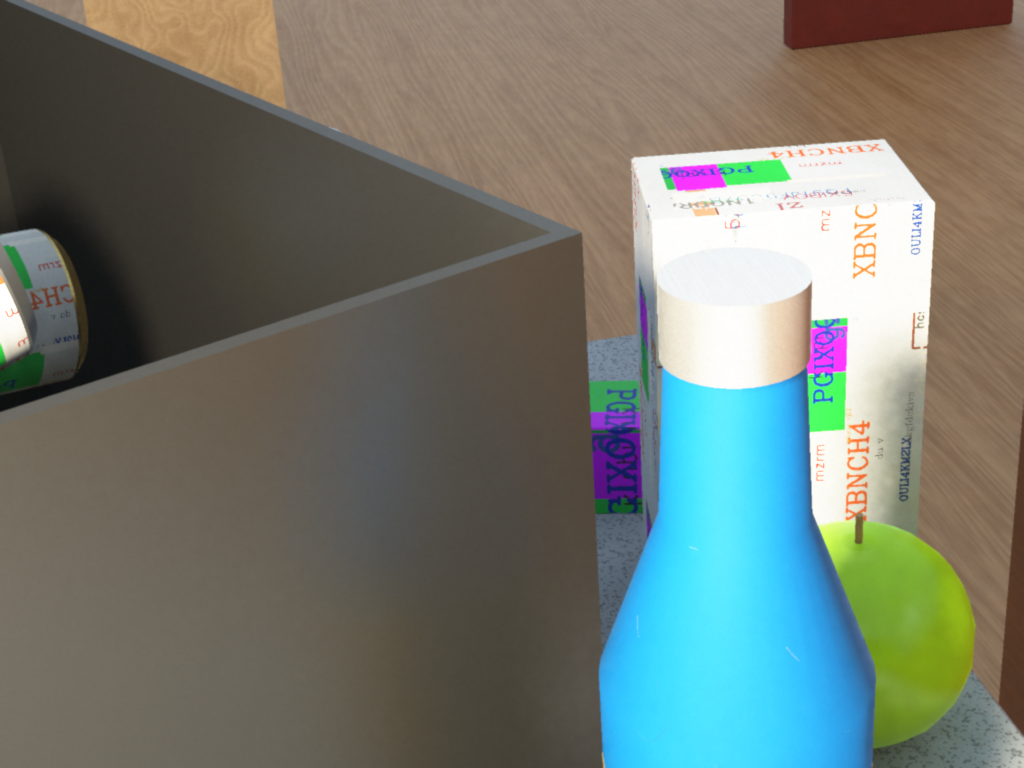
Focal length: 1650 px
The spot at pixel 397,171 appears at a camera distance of 16.8 inches.
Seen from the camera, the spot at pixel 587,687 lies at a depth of 16.9 inches.
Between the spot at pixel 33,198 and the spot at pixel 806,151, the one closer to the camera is the spot at pixel 806,151.
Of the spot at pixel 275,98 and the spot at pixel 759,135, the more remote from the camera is the spot at pixel 759,135.
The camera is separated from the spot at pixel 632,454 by 26.7 inches.
